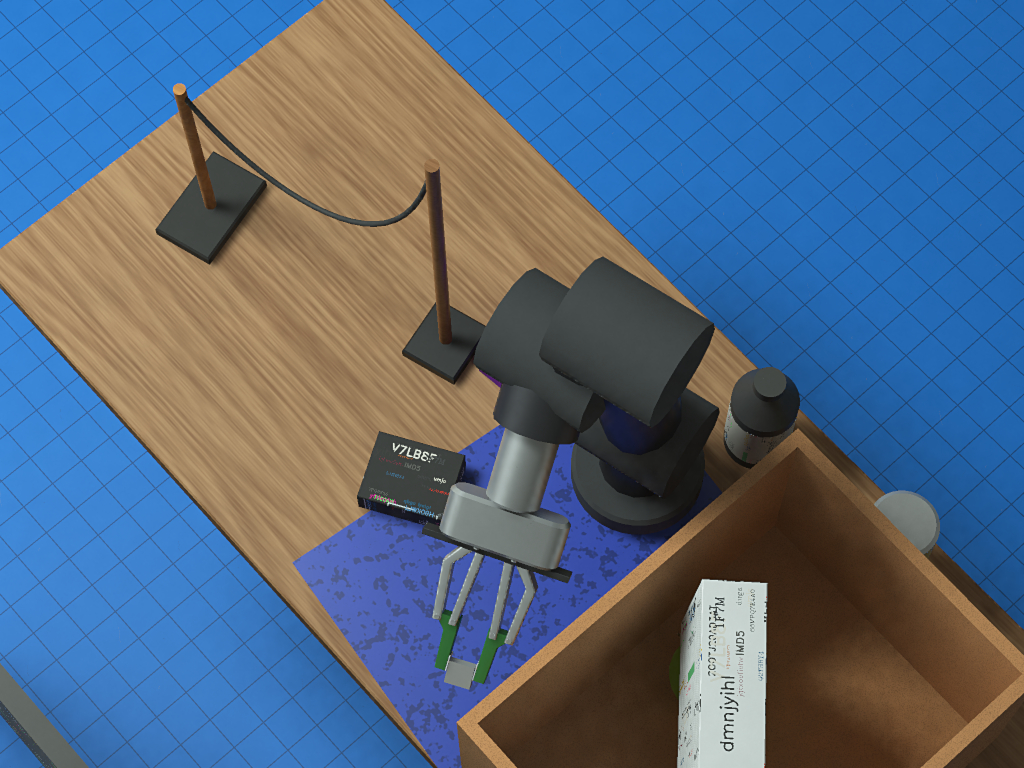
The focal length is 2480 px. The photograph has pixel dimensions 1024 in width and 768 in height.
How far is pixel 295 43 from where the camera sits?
2.589 m

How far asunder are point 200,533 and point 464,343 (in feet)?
3.058

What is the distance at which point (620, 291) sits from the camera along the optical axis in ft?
6.470

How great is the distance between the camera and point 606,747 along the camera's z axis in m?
2.306

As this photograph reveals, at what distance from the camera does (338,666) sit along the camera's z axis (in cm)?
320.2

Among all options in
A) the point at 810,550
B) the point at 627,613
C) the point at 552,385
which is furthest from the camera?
the point at 810,550

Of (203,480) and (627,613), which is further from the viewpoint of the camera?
(203,480)

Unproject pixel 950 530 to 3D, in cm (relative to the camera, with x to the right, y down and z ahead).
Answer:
(57.8, 19.3, 326.5)

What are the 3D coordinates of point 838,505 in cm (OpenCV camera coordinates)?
(29.0, 10.8, 220.0)

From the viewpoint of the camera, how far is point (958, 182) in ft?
11.331

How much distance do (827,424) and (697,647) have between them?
1245 millimetres

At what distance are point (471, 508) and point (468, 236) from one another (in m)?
0.472

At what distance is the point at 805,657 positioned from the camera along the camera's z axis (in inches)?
92.00

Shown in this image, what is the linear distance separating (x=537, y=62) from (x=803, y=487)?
141.6cm

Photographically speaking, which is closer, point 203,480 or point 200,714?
point 203,480

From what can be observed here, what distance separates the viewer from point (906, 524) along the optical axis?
2.260 metres

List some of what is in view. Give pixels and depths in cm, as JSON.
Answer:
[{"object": "block", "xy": [460, 673], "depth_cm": 215.7}, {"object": "bottle", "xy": [760, 415], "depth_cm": 230.5}]

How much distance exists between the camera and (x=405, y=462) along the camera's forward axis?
7.814 ft
